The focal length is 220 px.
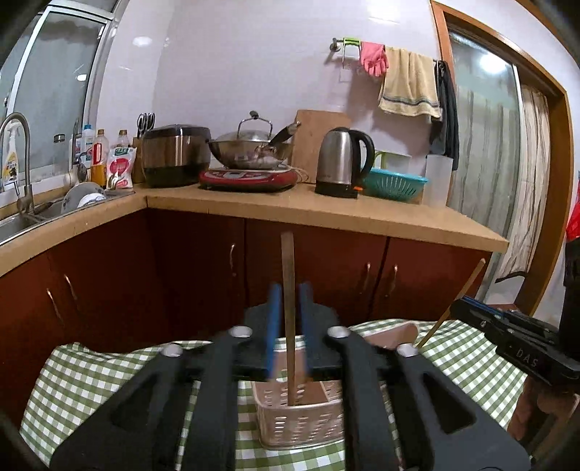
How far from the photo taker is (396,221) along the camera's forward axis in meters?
0.477

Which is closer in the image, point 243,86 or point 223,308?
point 223,308

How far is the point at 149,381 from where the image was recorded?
0.156 feet

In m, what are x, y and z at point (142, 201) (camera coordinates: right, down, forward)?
(-0.459, -0.100, 0.581)

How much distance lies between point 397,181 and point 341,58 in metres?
0.693

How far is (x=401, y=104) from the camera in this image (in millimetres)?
786

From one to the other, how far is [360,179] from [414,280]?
347mm

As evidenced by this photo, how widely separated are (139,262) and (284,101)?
930mm

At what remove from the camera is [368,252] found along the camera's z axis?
528 millimetres

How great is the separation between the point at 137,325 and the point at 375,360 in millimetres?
787

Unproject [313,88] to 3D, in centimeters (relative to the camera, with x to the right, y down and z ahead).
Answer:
(10.8, -69.7, 90.2)

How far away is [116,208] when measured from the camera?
474 mm

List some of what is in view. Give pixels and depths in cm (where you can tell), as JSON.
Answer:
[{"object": "kettle", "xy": [344, 159], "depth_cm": 65.9}, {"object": "sink", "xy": [22, 217]}, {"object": "wooden chopstick", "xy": [289, 312], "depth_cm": 11.7}, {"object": "pink perforated utensil basket", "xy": [301, 422], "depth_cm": 14.3}, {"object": "counter", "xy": [326, 207], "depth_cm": 54.9}]

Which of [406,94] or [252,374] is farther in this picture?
[406,94]

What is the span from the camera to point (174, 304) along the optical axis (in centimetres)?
72.0

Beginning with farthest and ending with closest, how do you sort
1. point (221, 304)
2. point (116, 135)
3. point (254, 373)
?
point (116, 135) > point (221, 304) > point (254, 373)

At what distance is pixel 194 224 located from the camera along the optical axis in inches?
23.36

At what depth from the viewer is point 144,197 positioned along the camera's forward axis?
0.587 m
